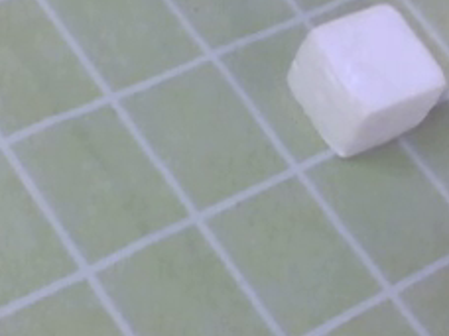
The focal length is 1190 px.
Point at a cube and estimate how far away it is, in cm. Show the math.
Location: (365, 79)
Endpoints: (307, 115), (420, 40)
Span in pixels = sqrt((420 - 307)^2 + (115 - 40)^2) = 136 px
True span: about 4.2 cm
Depth = focal length * true span / span in pixels = 1190 * 4.2 / 136 = 36.8 cm
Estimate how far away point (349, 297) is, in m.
0.363
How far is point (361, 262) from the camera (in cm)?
37.0
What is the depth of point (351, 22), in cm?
37.9
